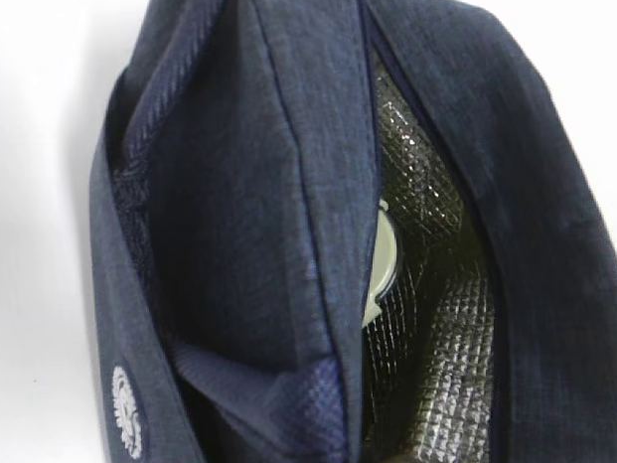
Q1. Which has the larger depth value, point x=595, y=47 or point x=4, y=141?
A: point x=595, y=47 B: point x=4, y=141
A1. A: point x=595, y=47

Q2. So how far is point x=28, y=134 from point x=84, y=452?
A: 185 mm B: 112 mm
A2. A: 185 mm

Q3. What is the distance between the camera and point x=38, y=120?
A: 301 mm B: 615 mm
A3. A: 301 mm

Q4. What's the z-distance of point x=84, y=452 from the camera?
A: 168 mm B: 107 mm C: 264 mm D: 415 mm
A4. C: 264 mm

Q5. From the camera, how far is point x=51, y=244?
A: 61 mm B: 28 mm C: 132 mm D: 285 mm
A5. D: 285 mm

